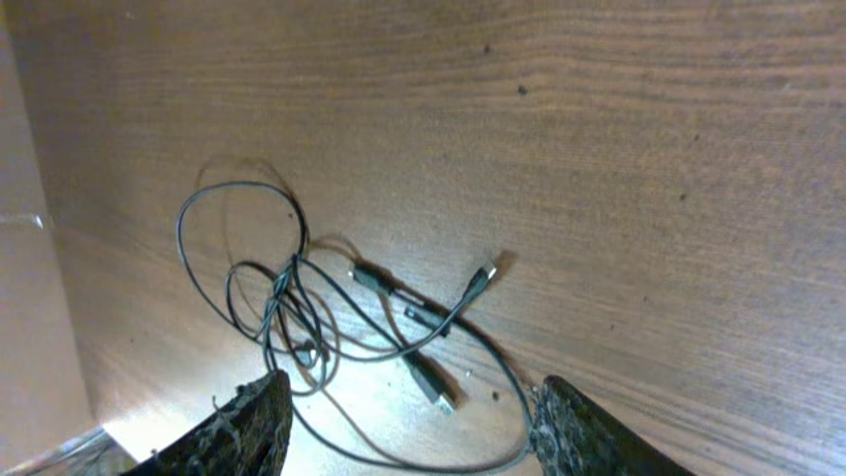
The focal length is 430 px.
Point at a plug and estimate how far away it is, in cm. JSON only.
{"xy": [430, 381], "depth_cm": 28.2}
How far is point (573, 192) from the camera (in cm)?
21.2
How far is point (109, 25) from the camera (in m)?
0.452
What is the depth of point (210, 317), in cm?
44.9
